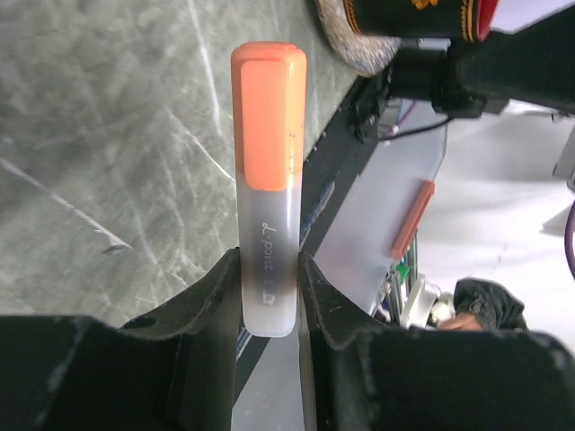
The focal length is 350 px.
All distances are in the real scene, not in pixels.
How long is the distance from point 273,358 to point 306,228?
164mm

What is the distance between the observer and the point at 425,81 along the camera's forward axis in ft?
1.341

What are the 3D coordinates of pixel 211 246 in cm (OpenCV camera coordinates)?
(-5.8, 2.2, 27.4)

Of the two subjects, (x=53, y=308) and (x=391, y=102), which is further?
(x=391, y=102)

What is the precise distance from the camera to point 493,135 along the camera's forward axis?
93.9cm

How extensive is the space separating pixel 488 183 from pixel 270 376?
37.85 inches

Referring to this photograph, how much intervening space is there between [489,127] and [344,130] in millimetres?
719

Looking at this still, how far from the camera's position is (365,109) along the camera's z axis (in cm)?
41.6

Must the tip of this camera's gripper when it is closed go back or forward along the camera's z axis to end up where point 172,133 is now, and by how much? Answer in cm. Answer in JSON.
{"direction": "forward", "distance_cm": 6.5}

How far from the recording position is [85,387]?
3.8cm

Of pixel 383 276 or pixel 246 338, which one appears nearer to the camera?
pixel 246 338

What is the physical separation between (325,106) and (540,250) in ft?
3.790

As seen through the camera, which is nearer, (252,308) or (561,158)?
(252,308)

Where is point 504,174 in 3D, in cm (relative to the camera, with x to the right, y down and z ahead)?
(64.4, -12.7, 102.8)

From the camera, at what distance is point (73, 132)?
0.167 meters

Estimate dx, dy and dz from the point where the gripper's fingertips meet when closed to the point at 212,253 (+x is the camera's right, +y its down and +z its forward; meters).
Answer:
(-0.052, 0.011, 0.129)

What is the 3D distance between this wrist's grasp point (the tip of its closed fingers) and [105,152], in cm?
10.8

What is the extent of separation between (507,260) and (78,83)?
1408mm

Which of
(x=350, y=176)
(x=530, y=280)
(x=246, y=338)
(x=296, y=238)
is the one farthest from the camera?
(x=530, y=280)

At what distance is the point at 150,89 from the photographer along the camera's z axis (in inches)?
7.62

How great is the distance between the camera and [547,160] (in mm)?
932

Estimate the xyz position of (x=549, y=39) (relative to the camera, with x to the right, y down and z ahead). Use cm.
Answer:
(11.4, -7.7, 15.1)

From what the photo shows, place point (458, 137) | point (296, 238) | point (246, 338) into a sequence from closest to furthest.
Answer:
point (296, 238)
point (246, 338)
point (458, 137)

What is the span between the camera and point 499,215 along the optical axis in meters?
1.150

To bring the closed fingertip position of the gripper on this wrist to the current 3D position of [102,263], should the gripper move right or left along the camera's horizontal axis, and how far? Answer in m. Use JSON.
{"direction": "left", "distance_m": 0.099}

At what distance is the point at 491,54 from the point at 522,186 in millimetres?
1065

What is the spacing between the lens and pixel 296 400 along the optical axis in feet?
1.746
